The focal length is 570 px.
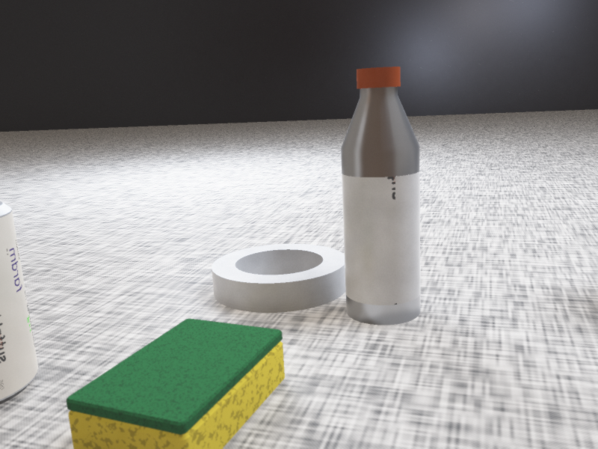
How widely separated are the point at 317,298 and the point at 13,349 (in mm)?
215

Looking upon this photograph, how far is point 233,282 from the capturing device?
44.7 centimetres

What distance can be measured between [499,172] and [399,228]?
0.756m

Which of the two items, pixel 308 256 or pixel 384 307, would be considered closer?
pixel 384 307

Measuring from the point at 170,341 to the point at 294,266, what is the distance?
8.71 inches

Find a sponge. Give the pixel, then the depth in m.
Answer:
(180, 389), 0.267 m

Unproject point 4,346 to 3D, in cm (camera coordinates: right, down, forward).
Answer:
(-16.5, 6.8, 32.0)

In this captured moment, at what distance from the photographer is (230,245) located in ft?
2.130

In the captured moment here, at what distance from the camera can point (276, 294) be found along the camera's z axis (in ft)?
1.433

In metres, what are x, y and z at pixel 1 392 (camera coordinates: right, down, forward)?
(-0.167, 0.094, 0.320)

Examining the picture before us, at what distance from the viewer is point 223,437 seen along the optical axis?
10.64 inches

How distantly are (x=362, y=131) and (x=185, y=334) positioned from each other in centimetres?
17.6

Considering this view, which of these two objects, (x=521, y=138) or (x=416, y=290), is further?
(x=521, y=138)

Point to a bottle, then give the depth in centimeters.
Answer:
(381, 204), 38.6 centimeters

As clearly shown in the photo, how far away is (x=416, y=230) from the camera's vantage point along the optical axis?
0.402 meters

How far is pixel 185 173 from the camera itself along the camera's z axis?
4.293 ft

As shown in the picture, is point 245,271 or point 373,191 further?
point 245,271

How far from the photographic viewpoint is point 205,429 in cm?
25.5

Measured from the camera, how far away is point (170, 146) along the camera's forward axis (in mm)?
2108
